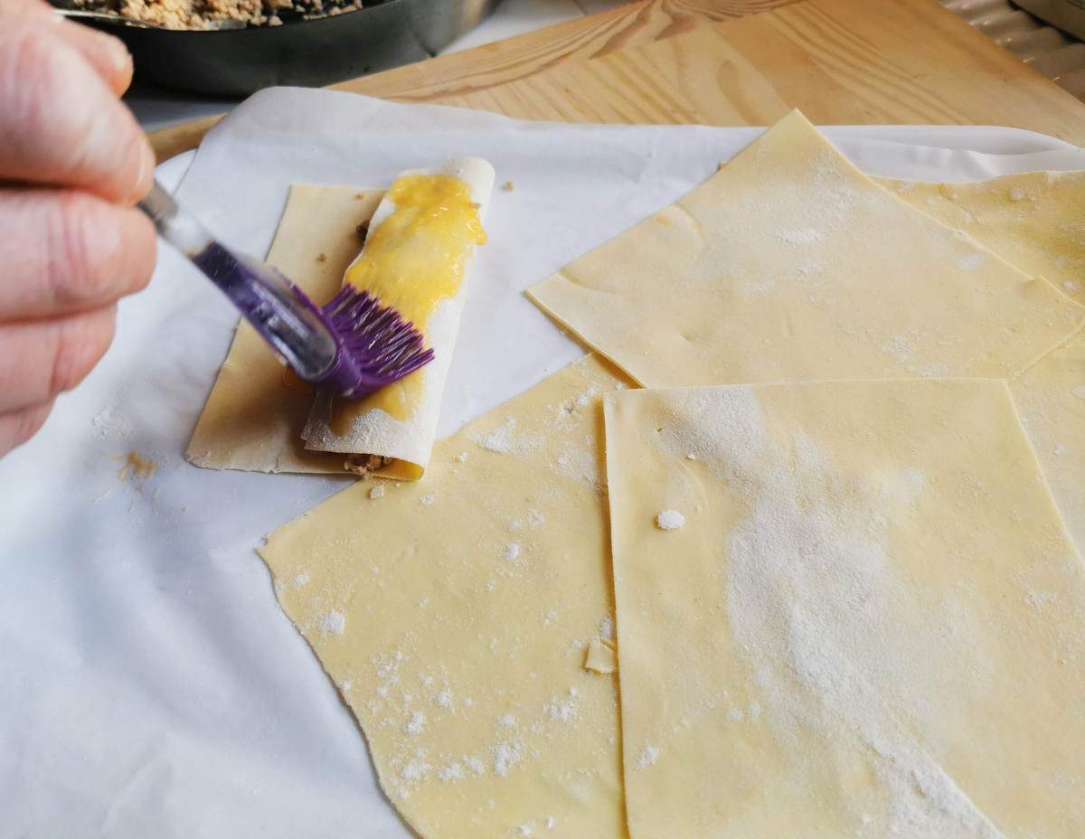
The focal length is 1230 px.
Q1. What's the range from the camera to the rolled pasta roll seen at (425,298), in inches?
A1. approx. 15.0 in

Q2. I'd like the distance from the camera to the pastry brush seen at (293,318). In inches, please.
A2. approx. 12.9 in

